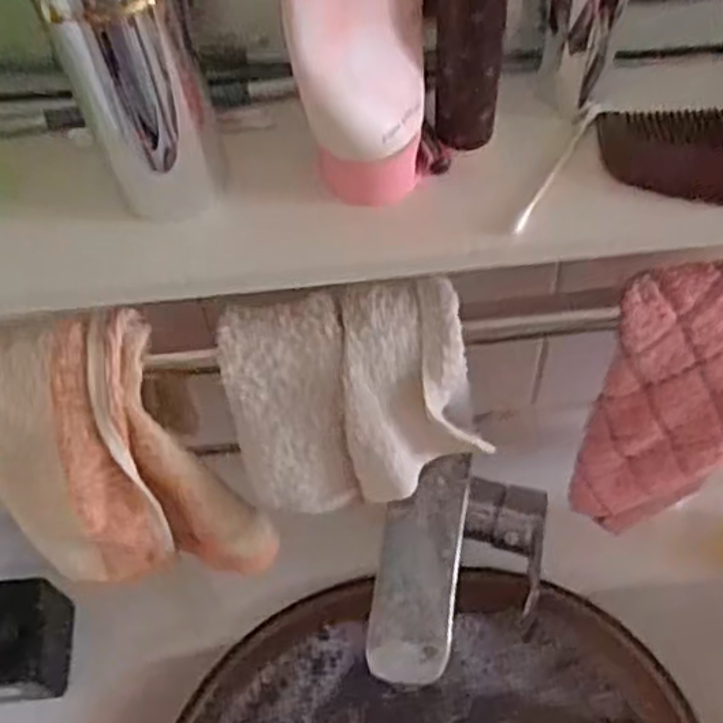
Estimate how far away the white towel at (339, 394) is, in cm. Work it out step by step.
Endpoints: (232, 420), (466, 363)
Real span ≈ 10.9 cm
Apparent span = √((466 - 232)² + (420 - 363)²) = 241 px
Focal length ≈ 860 px
Distance from the camera = focal length × real span / apparent span = 860 × 10.9 / 241 = 38.9 cm
